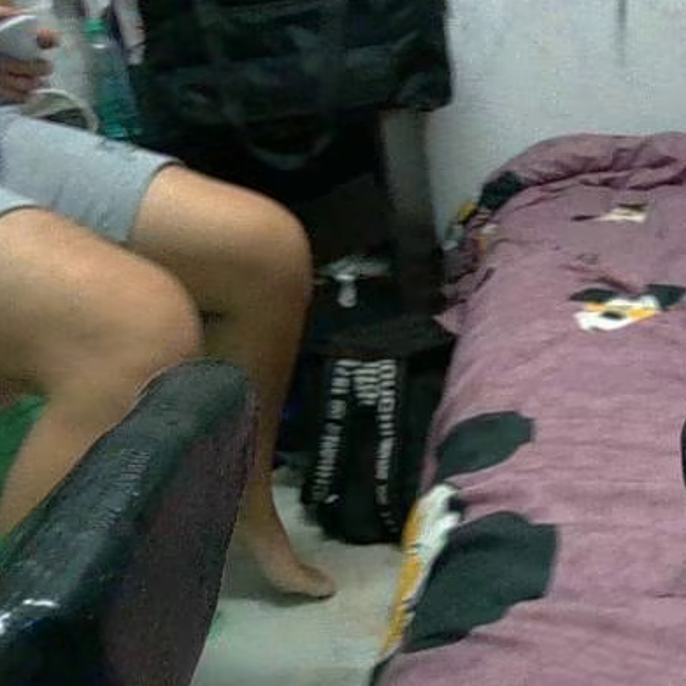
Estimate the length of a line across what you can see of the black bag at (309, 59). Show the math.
Real span ≈ 47.0 cm
Endpoints: (136, 86), (445, 39)
Span in the image = √((445 - 136)² + (86 - 39)²) = 313 px
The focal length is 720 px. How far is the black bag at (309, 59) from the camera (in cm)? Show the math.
Depth = focal length × real span / span in the image = 720 × 47.0 / 313 = 108.1 cm
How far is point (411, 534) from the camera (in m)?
0.50
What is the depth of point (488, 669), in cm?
28.8
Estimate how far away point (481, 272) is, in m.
1.06
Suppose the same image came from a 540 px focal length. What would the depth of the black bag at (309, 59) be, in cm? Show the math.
Depth = focal length × real span / span in the image = 540 × 47.0 / 313 = 81.1 cm
